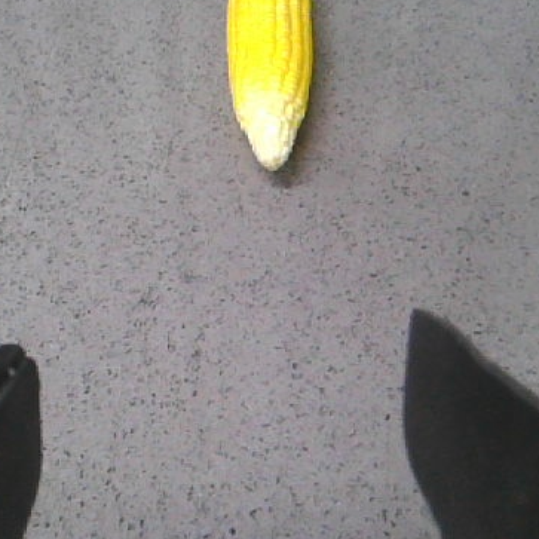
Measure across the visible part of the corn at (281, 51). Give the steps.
Real size: about 4.5 cm
Endpoints: (229, 51), (312, 51)
Size in the image = 312 - 229 = 83 px
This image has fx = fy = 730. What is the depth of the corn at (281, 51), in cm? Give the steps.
Depth = focal length * real size / size in the image = 730 * 4.5 / 83 = 39.6 cm
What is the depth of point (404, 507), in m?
0.264
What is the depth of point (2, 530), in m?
0.098
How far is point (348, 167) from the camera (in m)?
0.382
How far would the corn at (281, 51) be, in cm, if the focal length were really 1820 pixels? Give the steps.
Depth = focal length * real size / size in the image = 1820 * 4.5 / 83 = 98.7 cm
